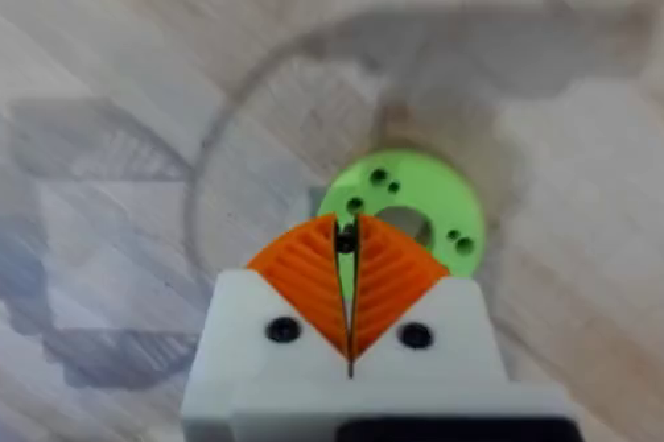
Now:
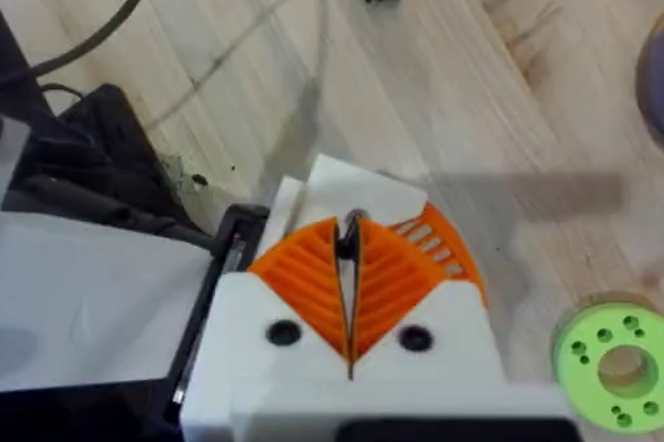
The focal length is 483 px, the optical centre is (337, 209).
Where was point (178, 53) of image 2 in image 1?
out of view
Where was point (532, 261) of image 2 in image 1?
[250, 143]
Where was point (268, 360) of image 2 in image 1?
moved
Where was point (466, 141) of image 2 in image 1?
[97, 11]
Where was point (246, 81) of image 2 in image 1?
out of view
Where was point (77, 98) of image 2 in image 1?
out of view
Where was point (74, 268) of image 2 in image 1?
out of view
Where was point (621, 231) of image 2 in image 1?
[339, 60]
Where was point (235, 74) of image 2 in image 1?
out of view
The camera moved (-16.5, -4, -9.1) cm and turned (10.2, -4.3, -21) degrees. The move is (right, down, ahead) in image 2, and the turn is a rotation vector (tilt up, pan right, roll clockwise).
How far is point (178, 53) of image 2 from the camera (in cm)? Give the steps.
Same point in image 1: out of view, so can't triangulate
Depth by eye ≈ 40.6 cm
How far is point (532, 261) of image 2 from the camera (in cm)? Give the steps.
Same point in image 1: (250, 143)
Lens distortion: small
With the camera's turn undone = (250, 143) rotated by (-10.2, 4.3, 21) degrees = (300, 208)
Parallax in x = 300 - 532 = -232 px
Pixels from centre = 300 - 337 = -37 px
Depth = (focal length · move right - pixels from centre · move ahead) / parallax = (483 · (-16.5) - (-37) · (-9.1)) / (-232) = (-7969.5 - 336.7) / (-232) = -8306.2 / (-232) = 35.8 cm
